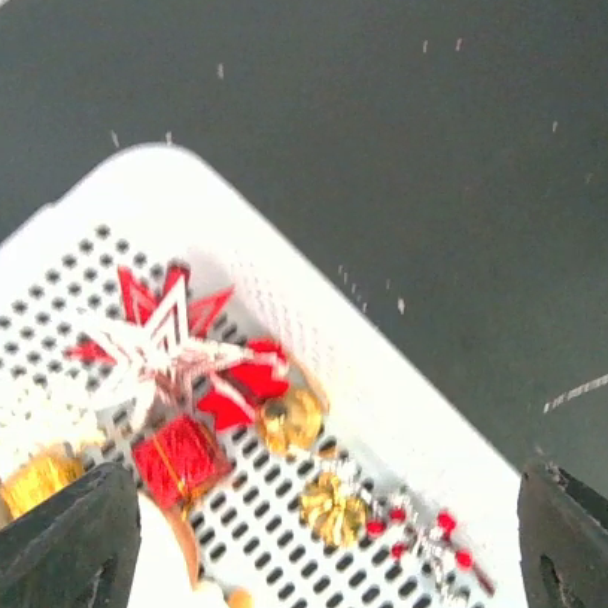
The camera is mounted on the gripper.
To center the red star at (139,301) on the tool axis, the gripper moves 10.0 centimetres to the left and 6.1 centimetres down.
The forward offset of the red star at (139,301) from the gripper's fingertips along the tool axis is 19.3 centimetres.
